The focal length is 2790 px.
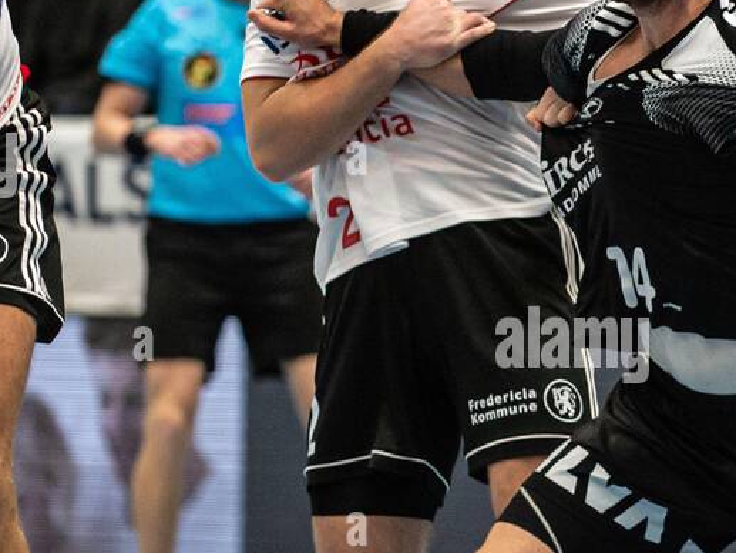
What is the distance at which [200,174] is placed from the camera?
31.1 ft

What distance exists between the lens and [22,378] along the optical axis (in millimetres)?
4969

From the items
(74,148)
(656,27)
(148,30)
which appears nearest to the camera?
(656,27)

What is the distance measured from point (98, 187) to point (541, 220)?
6.74 m

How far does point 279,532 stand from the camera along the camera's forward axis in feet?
39.4

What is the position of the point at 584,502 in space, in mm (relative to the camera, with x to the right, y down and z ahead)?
(398, 416, 5123)

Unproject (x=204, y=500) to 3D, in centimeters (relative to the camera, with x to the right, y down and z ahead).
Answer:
(-71, 97, 1215)

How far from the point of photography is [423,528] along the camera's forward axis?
5.61 m

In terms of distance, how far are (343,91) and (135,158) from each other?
15.2 feet

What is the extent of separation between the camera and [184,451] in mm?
9334

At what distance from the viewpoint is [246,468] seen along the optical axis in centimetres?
1204

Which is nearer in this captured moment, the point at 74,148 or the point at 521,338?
the point at 521,338

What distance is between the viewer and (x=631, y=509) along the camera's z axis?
5120 mm

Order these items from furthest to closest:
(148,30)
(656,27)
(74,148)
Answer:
(74,148)
(148,30)
(656,27)

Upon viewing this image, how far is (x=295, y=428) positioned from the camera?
11.9 metres

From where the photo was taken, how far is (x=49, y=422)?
40.3ft

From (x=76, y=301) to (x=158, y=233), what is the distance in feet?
8.94

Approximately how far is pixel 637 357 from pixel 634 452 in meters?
0.26

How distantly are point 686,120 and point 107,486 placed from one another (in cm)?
739

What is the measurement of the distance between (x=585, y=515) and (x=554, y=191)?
2.58 feet

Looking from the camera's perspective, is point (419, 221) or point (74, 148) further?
point (74, 148)

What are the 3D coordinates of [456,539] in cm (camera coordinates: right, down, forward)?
(36, 108, 1141)

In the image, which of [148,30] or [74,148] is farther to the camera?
[74,148]
